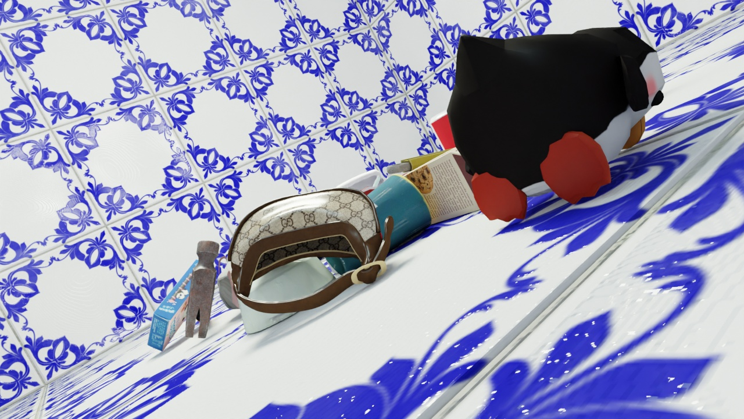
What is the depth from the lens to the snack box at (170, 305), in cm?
95.8
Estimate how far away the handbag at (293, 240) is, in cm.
53.0
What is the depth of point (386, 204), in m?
0.588
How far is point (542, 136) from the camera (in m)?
0.359
